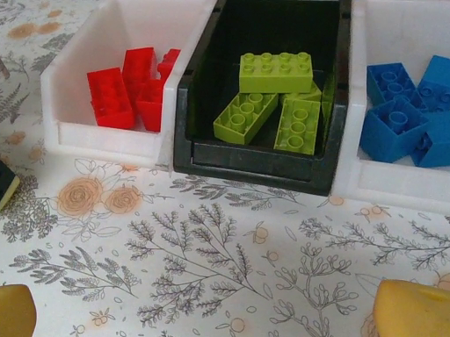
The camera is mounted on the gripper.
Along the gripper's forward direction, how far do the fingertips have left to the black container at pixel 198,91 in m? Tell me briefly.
About 0.203 m, forward only.
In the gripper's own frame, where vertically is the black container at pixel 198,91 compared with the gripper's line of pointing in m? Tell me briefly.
Just 0.013 m up.
